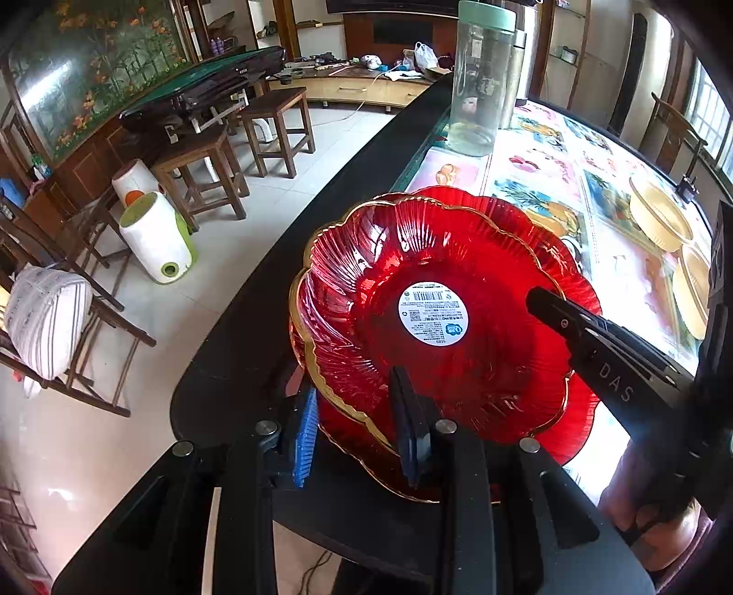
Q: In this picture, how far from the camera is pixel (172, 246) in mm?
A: 1088 mm
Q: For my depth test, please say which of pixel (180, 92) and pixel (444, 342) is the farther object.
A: Pixel (180, 92)
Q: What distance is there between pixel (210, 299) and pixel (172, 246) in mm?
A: 320 mm
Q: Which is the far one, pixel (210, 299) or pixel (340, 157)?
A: Pixel (340, 157)
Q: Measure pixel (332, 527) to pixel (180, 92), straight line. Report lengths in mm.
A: 1553 mm
